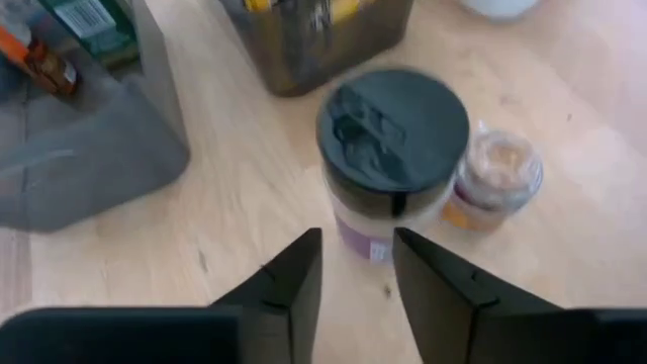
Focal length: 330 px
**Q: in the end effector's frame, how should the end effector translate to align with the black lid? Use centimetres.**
right by 1.0 centimetres, up by 3.9 centimetres

